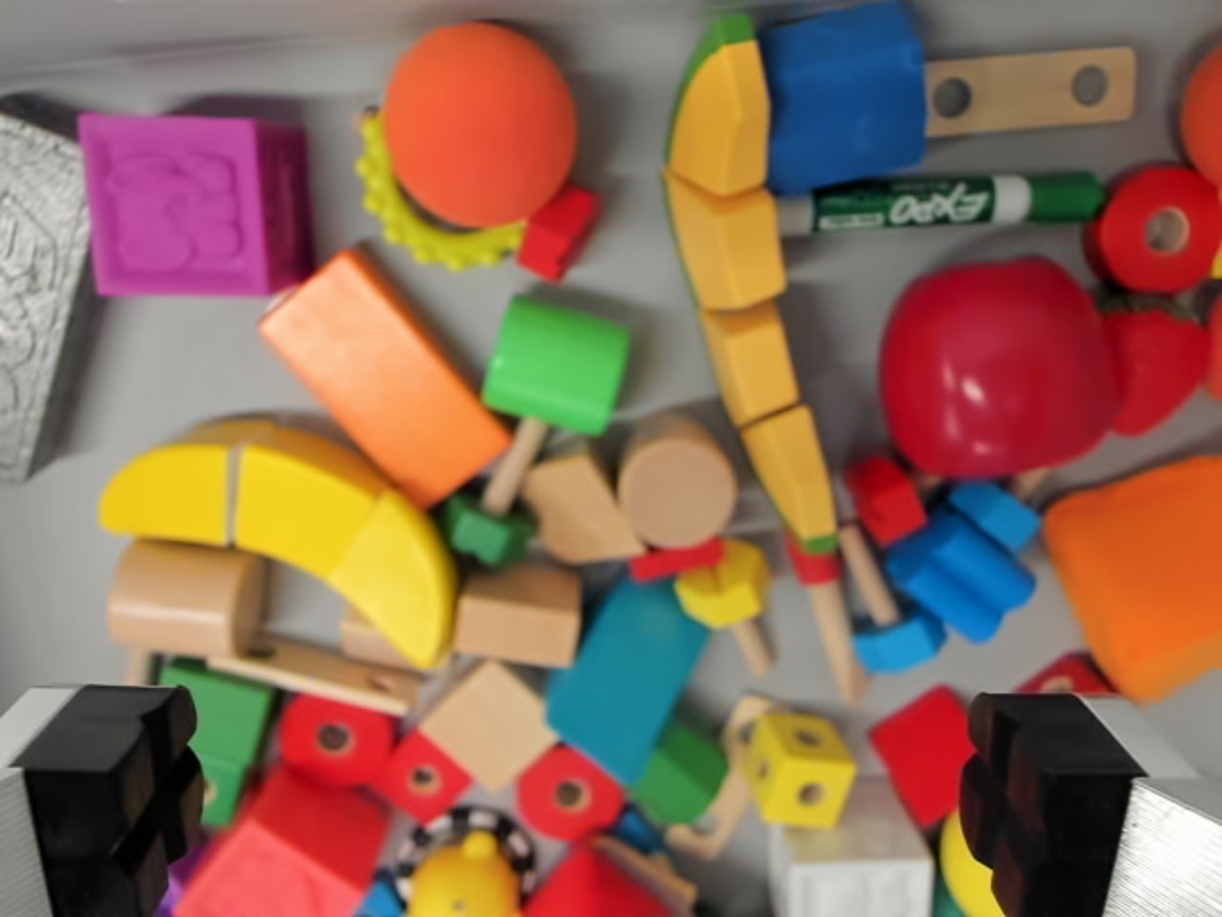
- In the real world, how wide is the yellow die at column 799, row 763? Tell me briefly.
- roughly 1.8 inches
- How much distance separates the camera from the yellow die at column 799, row 763? Tell me briefly.
- Close to 15.3 inches.
